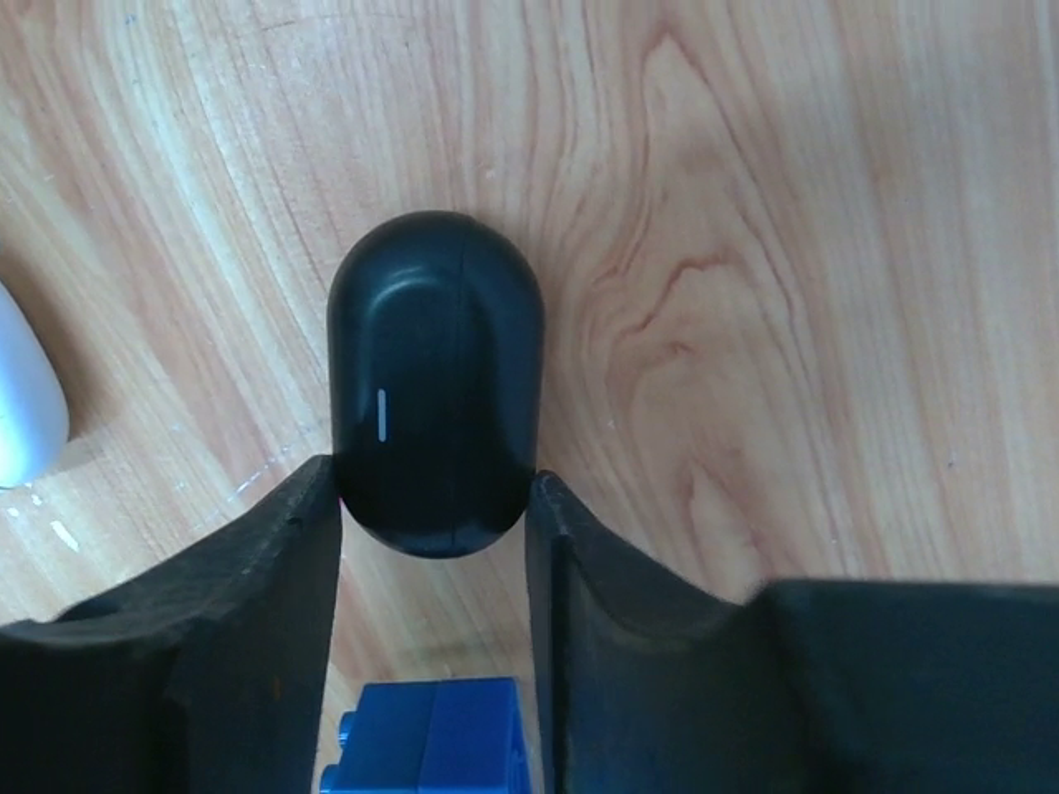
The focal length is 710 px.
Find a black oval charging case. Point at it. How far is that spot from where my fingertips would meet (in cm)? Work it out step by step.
Where the fingertips would meet: pixel (434, 479), depth ≈ 14.9 cm
Black oval charging case: pixel (436, 381), depth ≈ 12.5 cm
Ahead = object depth - fingertip depth = 12.5 - 14.9 = -2.4 cm
Right of the fingertips ≈ 0.1 cm
Down from the fingertips ≈ -2.0 cm
Straight-line distance = sqrt(ahead^2 + right^2 + down^2) = sqrt((-2.4)^2 + 0.1^2 + (-2.0)^2) = 3.1 cm
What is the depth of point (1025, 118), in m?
0.12
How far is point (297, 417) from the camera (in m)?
0.15
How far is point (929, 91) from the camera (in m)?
0.12
